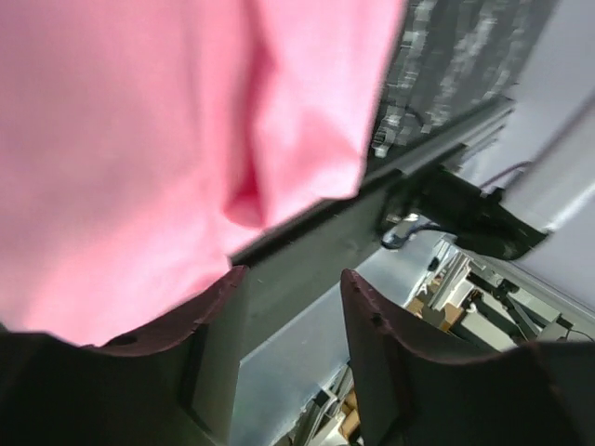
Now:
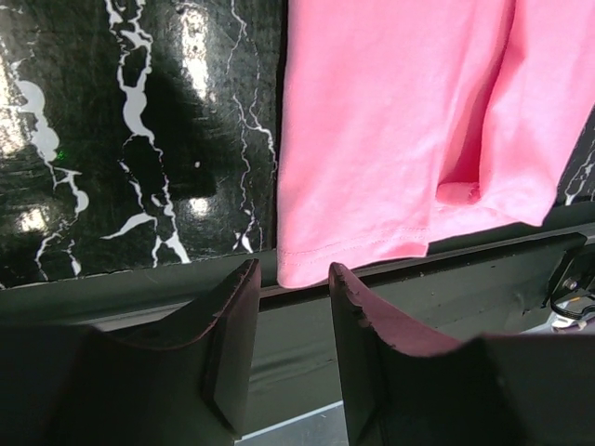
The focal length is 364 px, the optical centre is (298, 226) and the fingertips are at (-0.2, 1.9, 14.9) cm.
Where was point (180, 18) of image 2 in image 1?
out of view
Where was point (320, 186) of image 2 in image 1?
[61, 266]
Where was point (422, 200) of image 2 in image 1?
[208, 233]
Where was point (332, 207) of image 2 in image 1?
[95, 282]
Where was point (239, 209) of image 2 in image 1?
out of view
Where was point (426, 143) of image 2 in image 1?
[189, 179]
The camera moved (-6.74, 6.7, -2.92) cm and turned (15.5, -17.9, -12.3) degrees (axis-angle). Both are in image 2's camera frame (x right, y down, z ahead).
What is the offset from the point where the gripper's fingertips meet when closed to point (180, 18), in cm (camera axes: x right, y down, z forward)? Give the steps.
Match in image 1: out of view, so can't triangulate
Depth: about 13.4 cm
Right of the camera: about -4.4 cm
Down from the camera: about -7.8 cm
Offset = (right, down, depth) - fingertips = (-4.4, -7.8, 13.4) - (-0.2, 1.9, 14.9) = (-4.2, -9.7, -1.5) cm
Would closing now pinch that exact spot? no
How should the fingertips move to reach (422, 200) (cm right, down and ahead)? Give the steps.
Match in image 1: (208, 233)
Lens distortion: small
Without the rotation = (208, 233) rotated by (-15.5, 17.9, 12.3) degrees = (312, 325)
Disparity in y = 325 - 200 = 125 px
Pixels from centre = 325 - 226 = 99 px
Depth = (focal length * move down - pixels from centre * move ahead) / disparity = (364 * 6.7 - 99 * (-2.92)) / 125 = (2438.8 - (-289.08)) / 125 = 2727.88 / 125 = 21.8 cm
Right of the camera = (x - centre x) * depth / focal length = (422 - 298) * 21.8 / 364 = 7.4 cm
Down from the camera = (y - centre y) * depth / focal length = (200 - 226) * 21.8 / 364 = -1.6 cm
Offset = (right, down, depth) - fingertips = (7.4, -1.6, 21.8) - (-0.2, 1.9, 14.9) = (7.6, -3.5, 6.9) cm
Would closing now pinch that exact spot? no
